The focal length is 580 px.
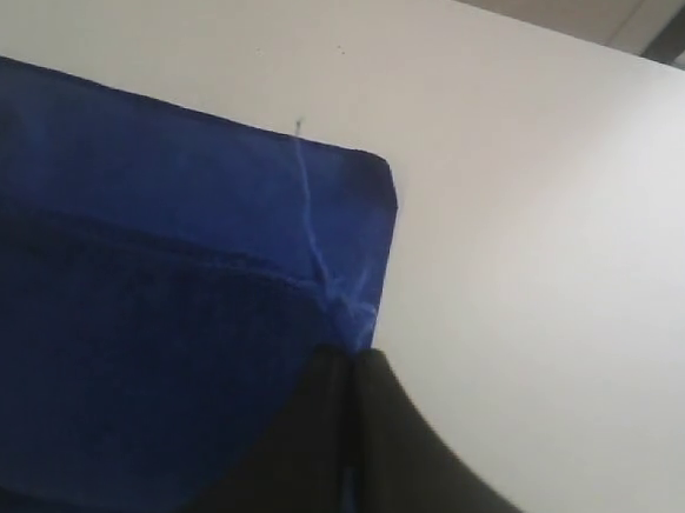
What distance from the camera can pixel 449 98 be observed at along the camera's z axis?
446mm

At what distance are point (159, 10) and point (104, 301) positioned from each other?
236 mm

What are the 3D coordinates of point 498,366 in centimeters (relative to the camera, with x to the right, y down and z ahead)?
(9.4, 6.6, 35.0)

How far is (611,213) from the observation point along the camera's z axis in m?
0.420

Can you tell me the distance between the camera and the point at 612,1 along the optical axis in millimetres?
812

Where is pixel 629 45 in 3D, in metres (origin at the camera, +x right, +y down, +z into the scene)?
(0.466, -0.344, 0.939)

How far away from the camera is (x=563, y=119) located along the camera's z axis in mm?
455

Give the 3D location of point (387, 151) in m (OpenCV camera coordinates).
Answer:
(0.032, -0.075, 0.412)

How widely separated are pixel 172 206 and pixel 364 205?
4.76 inches

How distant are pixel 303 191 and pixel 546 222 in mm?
173

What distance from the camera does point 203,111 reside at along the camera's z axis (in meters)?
0.400

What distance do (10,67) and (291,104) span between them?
18.6 centimetres

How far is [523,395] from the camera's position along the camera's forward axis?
13.57 inches

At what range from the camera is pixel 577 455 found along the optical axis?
0.334 metres

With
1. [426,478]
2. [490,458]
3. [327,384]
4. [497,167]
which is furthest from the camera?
[497,167]

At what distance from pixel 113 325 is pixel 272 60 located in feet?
0.742

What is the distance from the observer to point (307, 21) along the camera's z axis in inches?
18.00

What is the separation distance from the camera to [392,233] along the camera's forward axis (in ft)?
1.242

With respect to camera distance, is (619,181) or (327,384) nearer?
(327,384)

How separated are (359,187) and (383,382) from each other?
290 mm

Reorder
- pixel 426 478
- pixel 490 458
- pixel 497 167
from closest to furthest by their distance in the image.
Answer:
pixel 426 478 → pixel 490 458 → pixel 497 167

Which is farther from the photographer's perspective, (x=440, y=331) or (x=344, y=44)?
(x=344, y=44)
